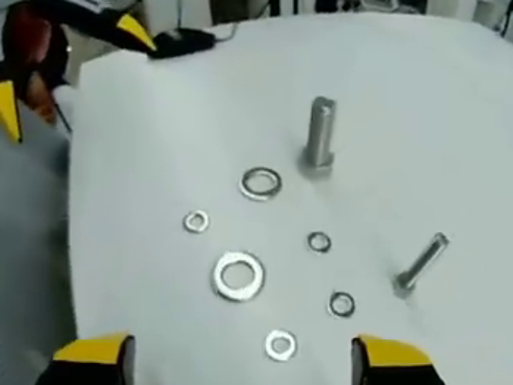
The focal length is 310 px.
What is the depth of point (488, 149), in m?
0.27
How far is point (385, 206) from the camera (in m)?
0.23
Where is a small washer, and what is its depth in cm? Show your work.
Position in the image: (262, 172)
Edges: (240, 184), (281, 184)
Size in the image = 281 - 240 = 41 px
Actual size ~ 3.4 cm
Distance = focal length * actual size / size in the image = 310 * 3.4 / 41 = 25.7 cm
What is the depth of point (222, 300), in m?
0.19
